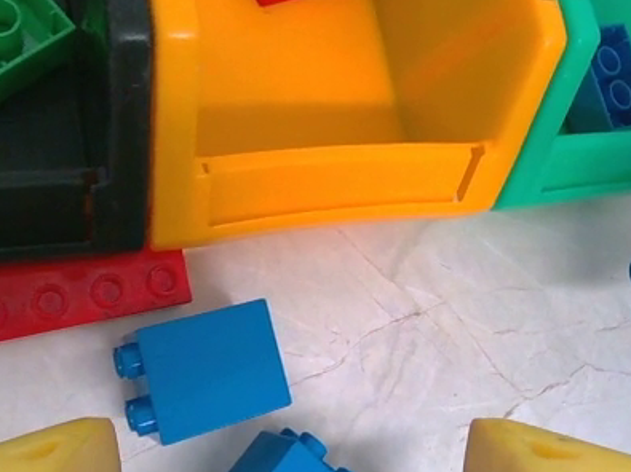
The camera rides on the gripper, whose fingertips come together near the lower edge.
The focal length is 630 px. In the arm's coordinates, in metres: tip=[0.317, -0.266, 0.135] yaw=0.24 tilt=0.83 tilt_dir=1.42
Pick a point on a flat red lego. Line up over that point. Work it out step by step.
Flat red lego: at (71, 297)
Going straight down, the gripper lands at: (171, 434)
Offset right in the image ≈ -0.028 m
Offset up in the image ≈ 0.037 m
Image right, in the arm's axes = (cos(yaw), sin(yaw)) = (cos(0.24), sin(0.24)) = (0.971, 0.238)
Image up, in the arm's axes = (-sin(yaw), cos(yaw)) = (-0.238, 0.971)
Move = offset right × image right + offset up × image up = -0.028 × (0.971, 0.238) + 0.037 × (-0.238, 0.971) = (-0.036, 0.029) m
Target = tip + move = (0.317, -0.266) + (-0.036, 0.029) = (0.281, -0.237) m
Distance to move = √((-0.036)² + 0.029²) = 0.046 m
Lined up already (within 0.02 m)? 0.046 ≥ 0.02, so no
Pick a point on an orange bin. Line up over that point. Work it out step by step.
Orange bin: at (313, 104)
Going straight down, the gripper lands at: (171, 434)
Offset right in the image ≈ 0.053 m
Offset up in the image ≈ 0.116 m
Image right, in the arm's axes = (cos(yaw), sin(yaw)) = (cos(0.24), sin(0.24)) = (0.971, 0.238)
Image up, in the arm's axes = (-sin(yaw), cos(yaw)) = (-0.238, 0.971)
Move = offset right × image right + offset up × image up = 0.053 × (0.971, 0.238) + 0.116 × (-0.238, 0.971) = (0.024, 0.125) m
Target = tip + move = (0.317, -0.266) + (0.024, 0.125) = (0.341, -0.141) m
Distance to move = √(0.024² + 0.125²) = 0.127 m
Lined up already (within 0.02 m)? 0.127 ≥ 0.02, so no
